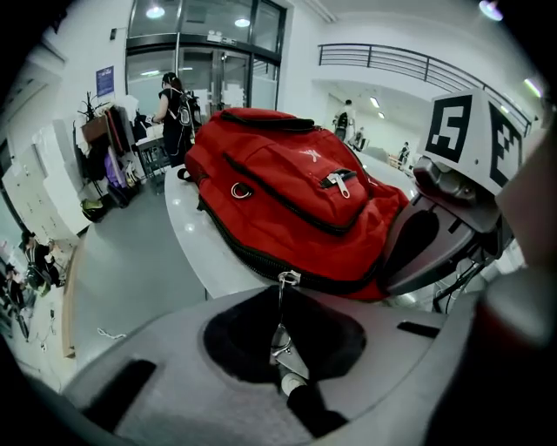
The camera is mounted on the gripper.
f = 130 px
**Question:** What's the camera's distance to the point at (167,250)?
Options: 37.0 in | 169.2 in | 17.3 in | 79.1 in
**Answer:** 37.0 in

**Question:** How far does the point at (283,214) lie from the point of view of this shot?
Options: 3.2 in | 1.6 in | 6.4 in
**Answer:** 6.4 in

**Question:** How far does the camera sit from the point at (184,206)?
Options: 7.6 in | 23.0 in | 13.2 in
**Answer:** 7.6 in

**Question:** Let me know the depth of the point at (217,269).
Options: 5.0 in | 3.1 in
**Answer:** 5.0 in

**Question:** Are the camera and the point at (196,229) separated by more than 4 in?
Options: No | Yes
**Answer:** Yes

